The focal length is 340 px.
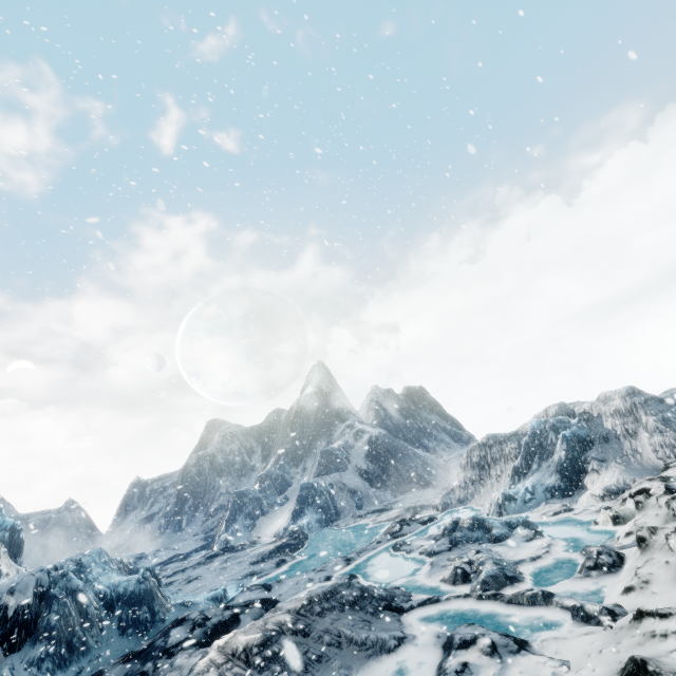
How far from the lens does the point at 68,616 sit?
16.5 metres

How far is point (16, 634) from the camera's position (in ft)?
50.5

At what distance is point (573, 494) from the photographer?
2219 cm

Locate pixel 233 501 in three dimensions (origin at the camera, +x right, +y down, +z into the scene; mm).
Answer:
(-17180, 26947, 55812)

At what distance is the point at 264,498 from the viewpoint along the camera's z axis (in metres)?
57.4

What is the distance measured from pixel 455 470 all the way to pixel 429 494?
2083 centimetres

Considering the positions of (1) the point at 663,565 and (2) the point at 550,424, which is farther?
(2) the point at 550,424

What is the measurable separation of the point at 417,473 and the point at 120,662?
145ft

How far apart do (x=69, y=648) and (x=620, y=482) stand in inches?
1183

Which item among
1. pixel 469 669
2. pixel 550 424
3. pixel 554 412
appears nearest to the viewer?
pixel 469 669

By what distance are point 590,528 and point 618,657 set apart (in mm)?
11547

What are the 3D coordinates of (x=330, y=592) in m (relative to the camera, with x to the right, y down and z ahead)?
(-0.31, 10.01, 13.32)

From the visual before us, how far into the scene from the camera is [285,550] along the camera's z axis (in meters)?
31.8

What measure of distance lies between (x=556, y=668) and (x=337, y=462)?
50340 mm

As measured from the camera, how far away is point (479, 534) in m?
18.8

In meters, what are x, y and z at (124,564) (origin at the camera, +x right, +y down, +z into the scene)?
(-14.26, 15.10, 22.53)

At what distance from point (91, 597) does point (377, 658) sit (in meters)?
16.8

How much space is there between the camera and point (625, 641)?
7.21 m

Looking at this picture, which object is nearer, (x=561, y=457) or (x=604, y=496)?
(x=604, y=496)

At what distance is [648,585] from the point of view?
927 cm

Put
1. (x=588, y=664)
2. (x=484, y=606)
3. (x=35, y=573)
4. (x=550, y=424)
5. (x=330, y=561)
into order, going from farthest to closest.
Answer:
(x=550, y=424), (x=330, y=561), (x=35, y=573), (x=484, y=606), (x=588, y=664)

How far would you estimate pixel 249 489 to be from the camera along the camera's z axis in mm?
57719

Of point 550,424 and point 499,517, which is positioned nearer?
point 499,517
